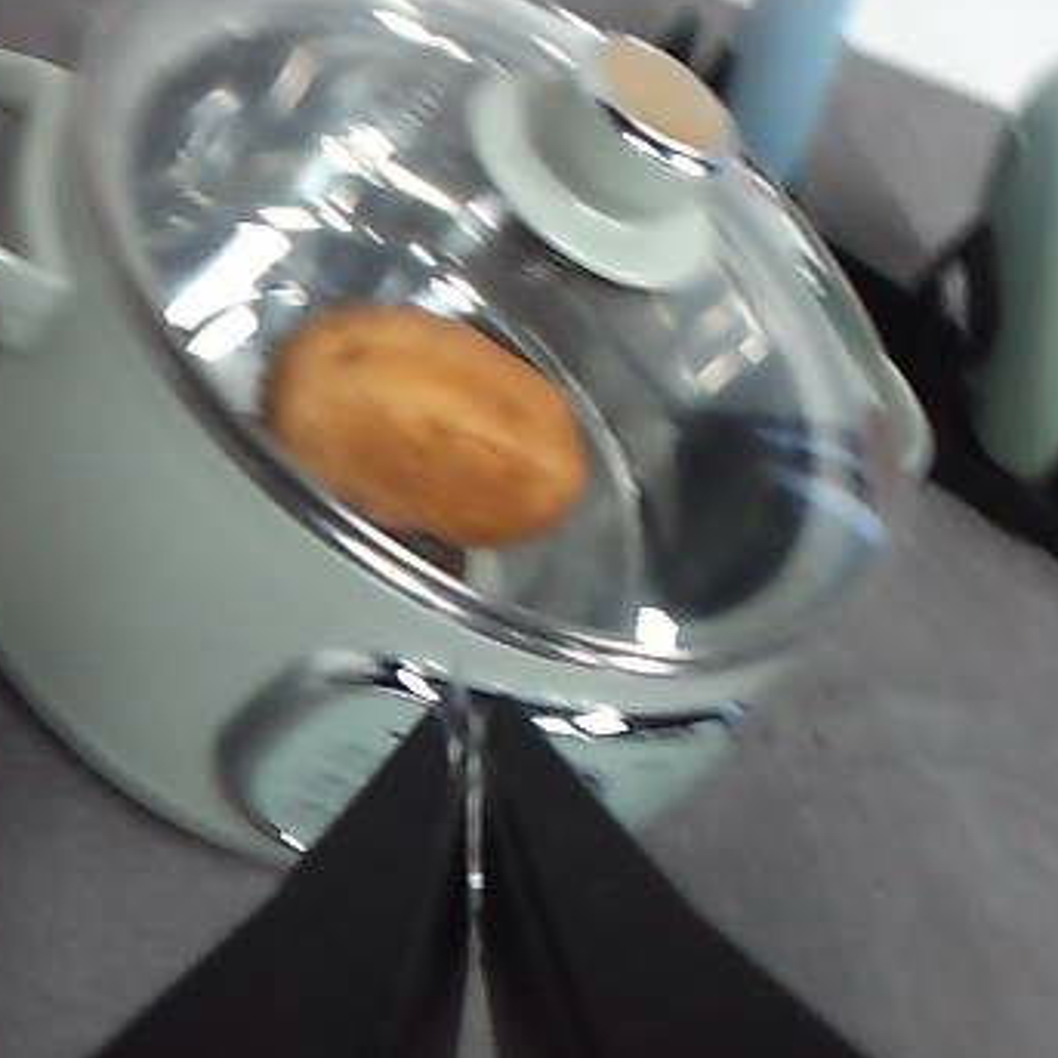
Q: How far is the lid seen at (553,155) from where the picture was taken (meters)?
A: approx. 0.328 m
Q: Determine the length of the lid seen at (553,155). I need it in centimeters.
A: approx. 23.1 cm
